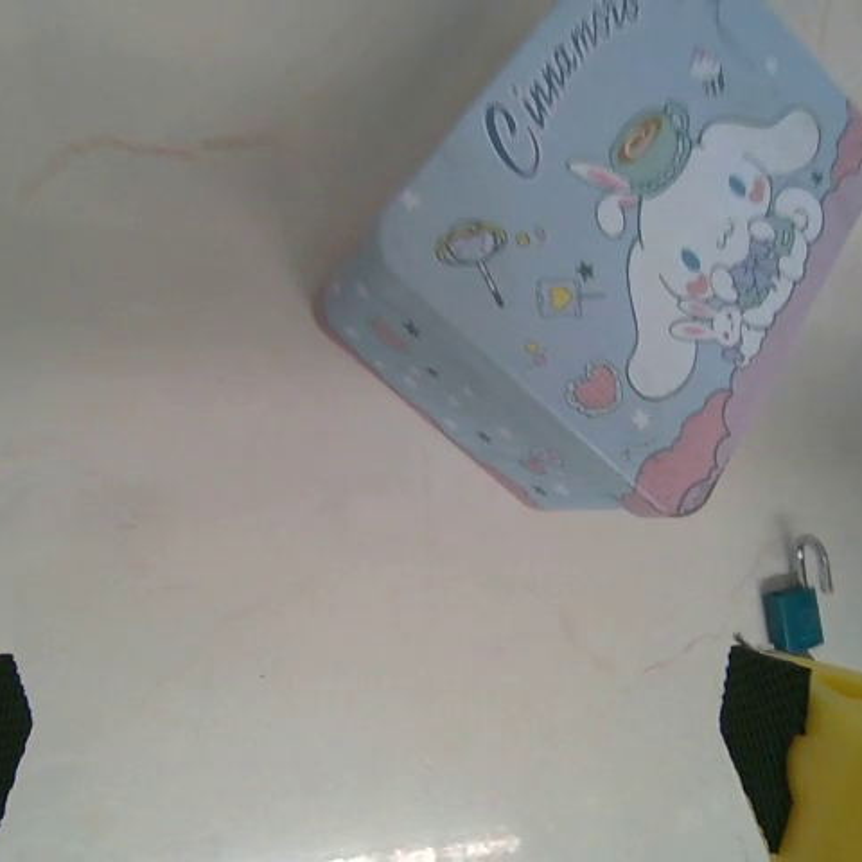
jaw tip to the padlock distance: 11.1 inches
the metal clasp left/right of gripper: Right
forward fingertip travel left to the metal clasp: 7.7 inches
